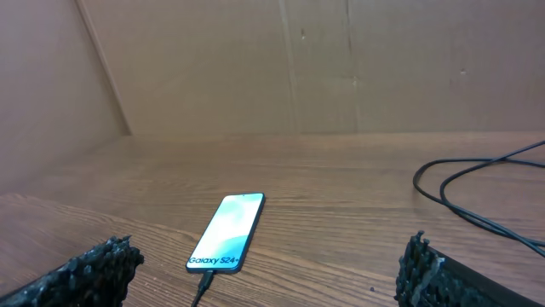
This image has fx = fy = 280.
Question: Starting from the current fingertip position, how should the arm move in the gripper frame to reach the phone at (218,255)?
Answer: 68 millimetres to the left, 198 millimetres down and 197 millimetres forward

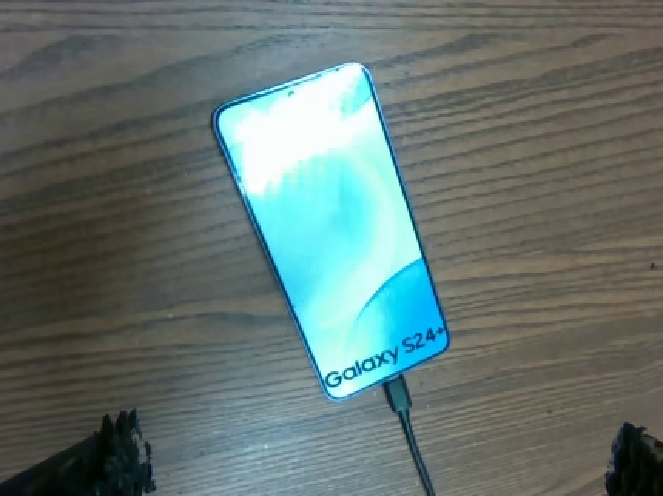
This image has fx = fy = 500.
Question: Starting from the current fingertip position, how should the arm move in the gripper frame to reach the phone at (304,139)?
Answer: 34 millimetres to the left, 28 millimetres up and 165 millimetres forward

